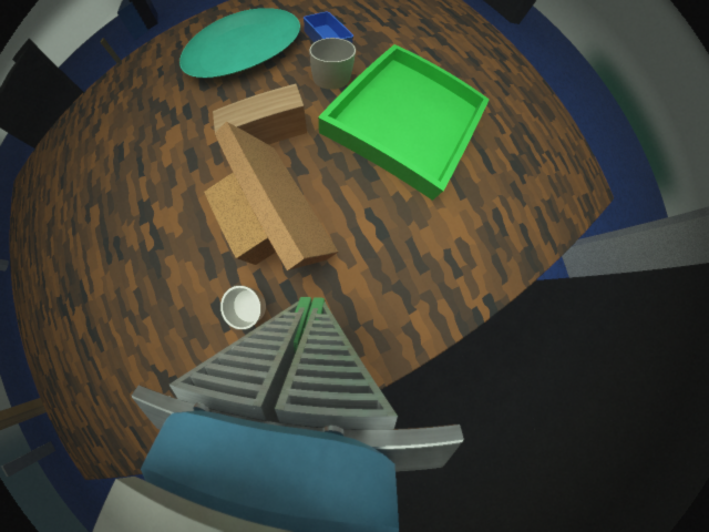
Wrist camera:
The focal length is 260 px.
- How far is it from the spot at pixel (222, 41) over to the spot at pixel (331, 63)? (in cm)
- ~22.4 centimeters.
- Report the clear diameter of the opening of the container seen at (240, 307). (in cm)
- ~3.4 centimeters.
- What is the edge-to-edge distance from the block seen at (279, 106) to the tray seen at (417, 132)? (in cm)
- ~1.3 centimeters.
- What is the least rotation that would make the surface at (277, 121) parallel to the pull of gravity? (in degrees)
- ~0 deg.
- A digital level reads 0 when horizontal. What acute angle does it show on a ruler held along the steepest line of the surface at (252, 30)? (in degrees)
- ~0 deg.
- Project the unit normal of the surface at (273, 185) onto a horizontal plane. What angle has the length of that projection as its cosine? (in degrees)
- ~21 deg.
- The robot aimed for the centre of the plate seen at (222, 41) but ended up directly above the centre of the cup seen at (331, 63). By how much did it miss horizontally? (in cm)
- ~16.3 centimeters.
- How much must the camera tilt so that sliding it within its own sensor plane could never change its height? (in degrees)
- ~8 deg.
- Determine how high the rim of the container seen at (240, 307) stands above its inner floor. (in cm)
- ~2.4 centimeters.
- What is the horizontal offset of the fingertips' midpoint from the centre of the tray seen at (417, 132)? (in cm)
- ~23.2 centimeters.
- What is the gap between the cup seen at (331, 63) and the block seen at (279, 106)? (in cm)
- ~4.4 centimeters.
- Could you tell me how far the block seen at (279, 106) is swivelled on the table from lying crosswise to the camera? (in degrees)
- ~19 deg.
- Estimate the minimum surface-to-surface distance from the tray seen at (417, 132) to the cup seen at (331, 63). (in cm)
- ~1.5 centimeters.
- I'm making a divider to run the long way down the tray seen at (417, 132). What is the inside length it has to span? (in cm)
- ~15.5 centimeters.
